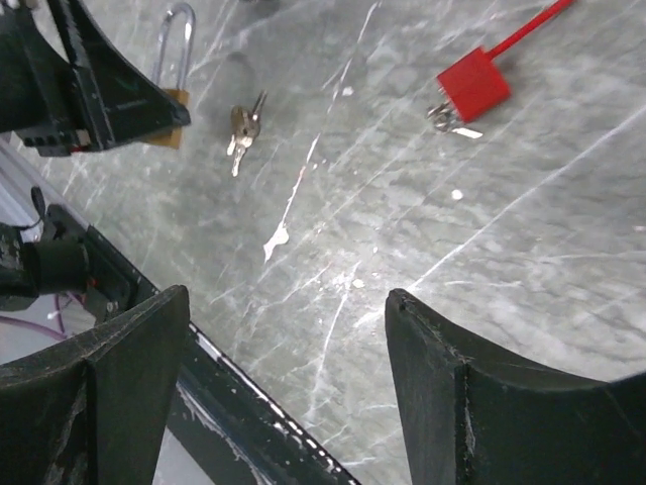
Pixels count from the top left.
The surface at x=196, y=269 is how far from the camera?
roughly 42.1 cm
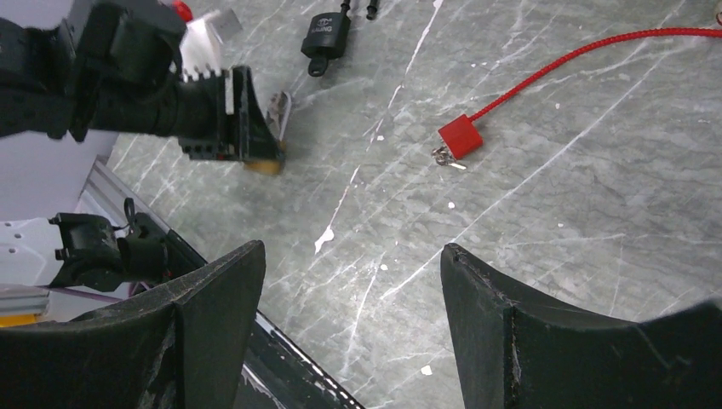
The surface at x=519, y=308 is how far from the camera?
roughly 7.8 cm
